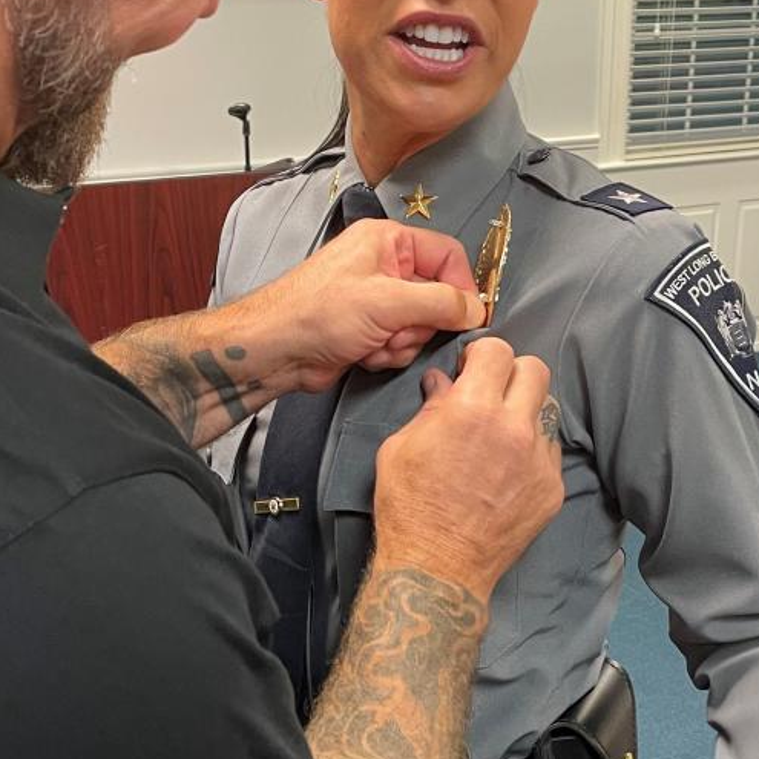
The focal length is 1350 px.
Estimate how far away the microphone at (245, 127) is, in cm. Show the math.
Opposite edges: (243, 102), (244, 172)
True size across the view ≈ 20.0 cm
Apparent size = √((244 − 243)² + (172 − 102)²) = 70 px
Distance = focal length × true size ÷ apparent size = 1350 × 20.0 ÷ 70 = 385.7 cm
